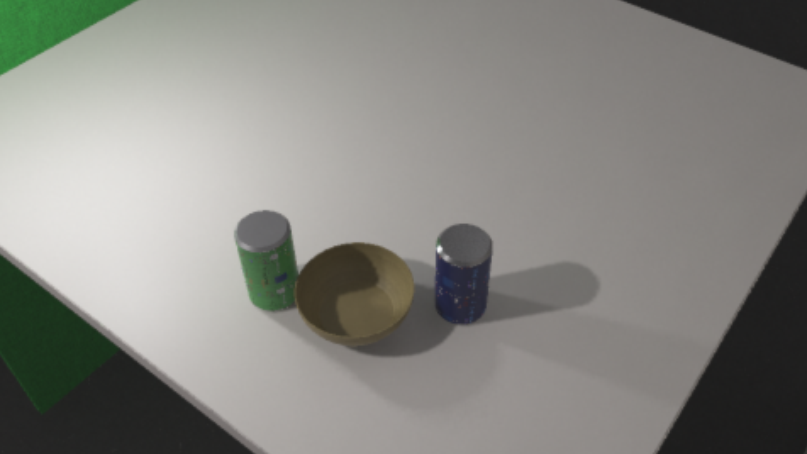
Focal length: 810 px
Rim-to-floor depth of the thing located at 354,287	5 cm
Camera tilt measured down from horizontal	48 deg
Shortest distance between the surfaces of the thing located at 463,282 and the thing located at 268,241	17 cm
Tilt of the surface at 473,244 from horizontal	0 deg
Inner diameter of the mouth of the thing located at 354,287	14 cm
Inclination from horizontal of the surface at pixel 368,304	0 deg
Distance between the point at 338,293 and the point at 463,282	18 cm
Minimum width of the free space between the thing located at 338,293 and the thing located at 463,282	3 cm
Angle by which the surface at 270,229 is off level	0 deg
